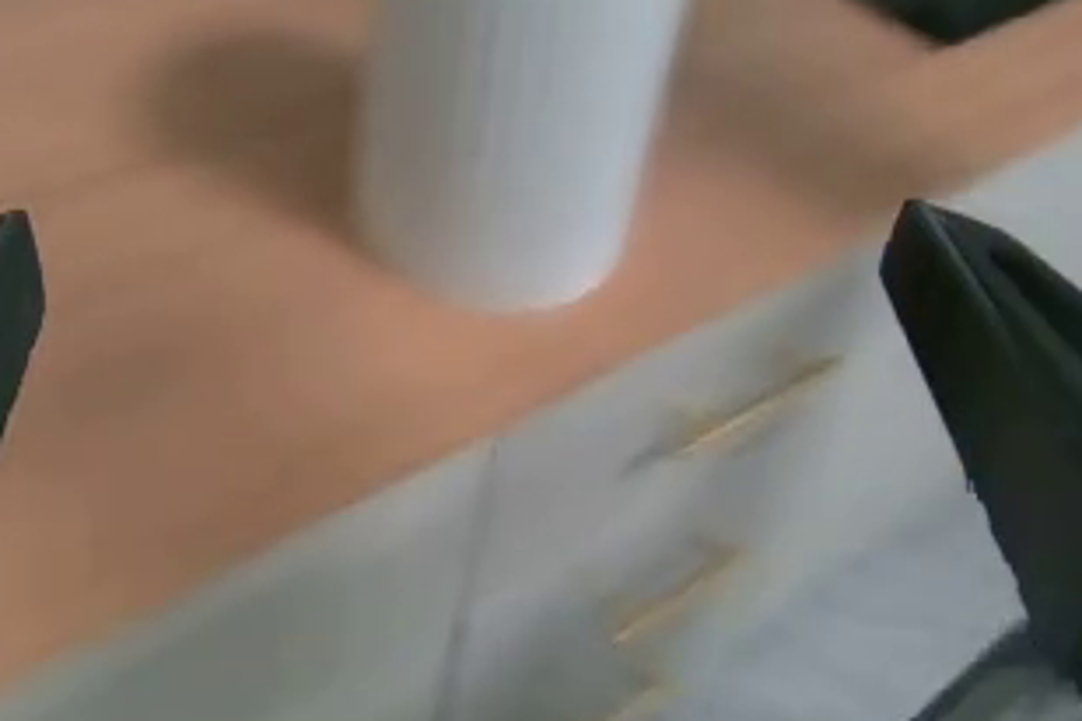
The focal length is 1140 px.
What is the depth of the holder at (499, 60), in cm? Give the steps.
Physical size ≈ 12.9 cm
Edge pixels: (373, 48), (666, 76)
Size in the image = √((666 − 373)² + (76 − 48)²) = 294 px
Distance = focal length × physical size / size in the image = 1140 × 12.9 / 294 = 50.0 cm
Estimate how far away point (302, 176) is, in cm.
63.1
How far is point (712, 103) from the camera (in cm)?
71.3
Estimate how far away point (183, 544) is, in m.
0.456
